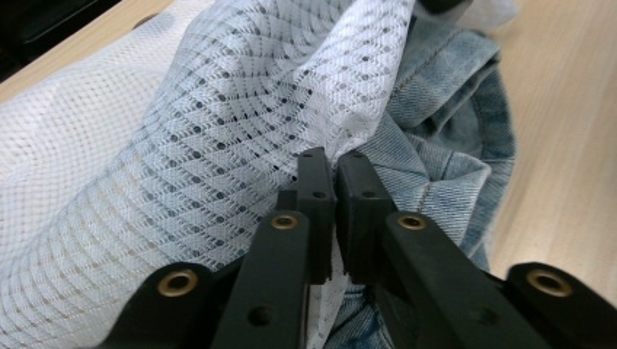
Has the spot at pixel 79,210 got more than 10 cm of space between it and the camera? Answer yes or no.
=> Yes.
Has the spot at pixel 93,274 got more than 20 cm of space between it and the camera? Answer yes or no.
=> No.
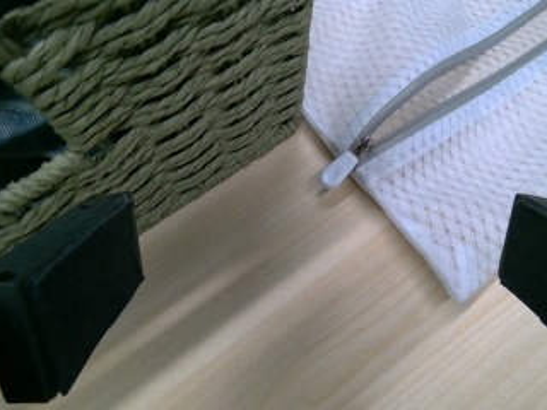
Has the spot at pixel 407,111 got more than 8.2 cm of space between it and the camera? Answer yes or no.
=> Yes.
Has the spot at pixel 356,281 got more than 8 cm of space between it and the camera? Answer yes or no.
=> Yes.
